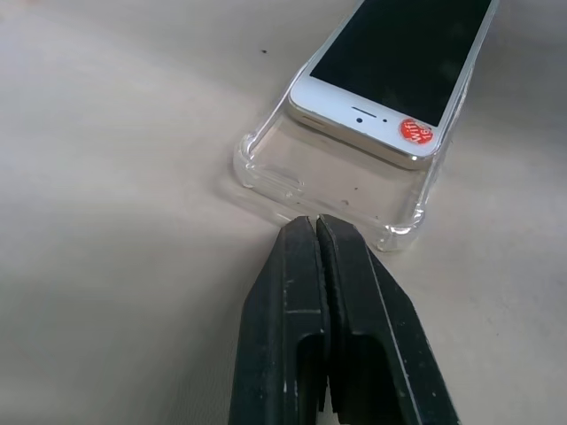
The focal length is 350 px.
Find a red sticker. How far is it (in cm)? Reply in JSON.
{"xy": [415, 130], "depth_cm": 11.7}
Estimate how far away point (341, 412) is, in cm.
6.3
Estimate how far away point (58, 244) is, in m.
0.10
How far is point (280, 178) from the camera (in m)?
0.11
